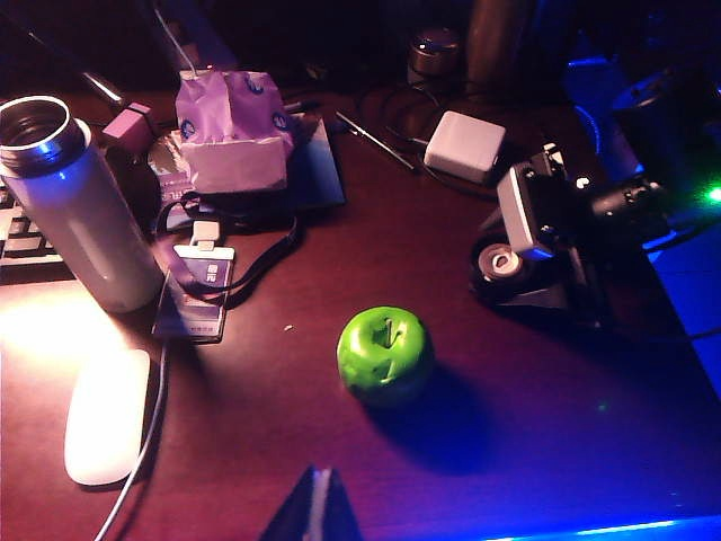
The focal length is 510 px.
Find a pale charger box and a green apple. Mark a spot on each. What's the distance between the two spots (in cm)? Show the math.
Pale charger box: at (464, 145), depth: about 59.4 cm
Green apple: at (385, 355), depth: about 39.5 cm
Gap across the image: about 23.2 cm
Depth gap = 59.4 - 39.5 = 19.9 cm
Distance = sqrt(gap across the image^2 + depth gap^2) = sqrt(23.2^2 + 19.9^2) = 30.6 cm
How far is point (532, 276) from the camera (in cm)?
45.4
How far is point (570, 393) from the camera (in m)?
0.454
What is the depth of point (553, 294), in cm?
43.1
